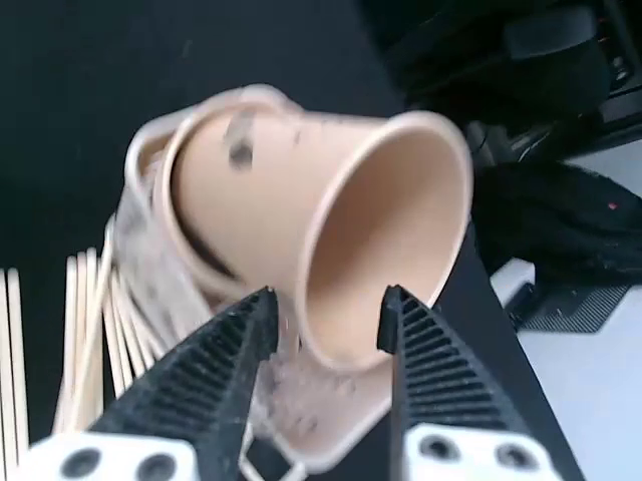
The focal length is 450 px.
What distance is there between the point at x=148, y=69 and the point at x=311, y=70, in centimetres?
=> It's about 13.8 cm.
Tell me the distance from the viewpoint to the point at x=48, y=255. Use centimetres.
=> Around 29.0 cm.
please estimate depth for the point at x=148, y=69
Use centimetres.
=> Depth: 33.6 cm.
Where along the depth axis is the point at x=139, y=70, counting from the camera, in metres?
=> 0.334 m from the camera.
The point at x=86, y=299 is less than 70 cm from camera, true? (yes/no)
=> yes
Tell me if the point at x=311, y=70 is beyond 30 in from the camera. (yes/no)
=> no
